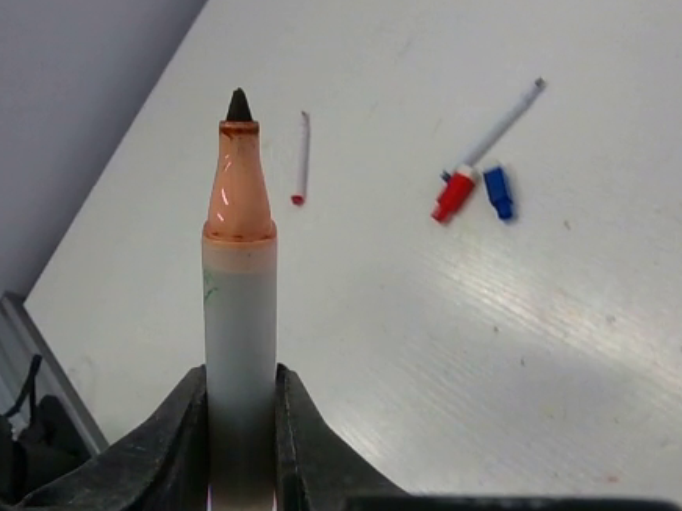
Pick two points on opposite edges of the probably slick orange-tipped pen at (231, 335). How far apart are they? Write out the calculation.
Actual size ~ 1.4 cm
Edge pixels: (205, 335), (276, 335)
Apparent size = 276 - 205 = 71 px
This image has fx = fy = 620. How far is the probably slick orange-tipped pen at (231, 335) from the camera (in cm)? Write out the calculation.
Depth = focal length * actual size / apparent size = 620 * 1.4 / 71 = 12.2 cm
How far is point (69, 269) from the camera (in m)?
0.71
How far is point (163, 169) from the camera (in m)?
0.65
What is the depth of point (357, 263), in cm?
45.7
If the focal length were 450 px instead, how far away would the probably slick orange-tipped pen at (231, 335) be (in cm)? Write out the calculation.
Depth = focal length * actual size / apparent size = 450 * 1.4 / 71 = 8.9 cm
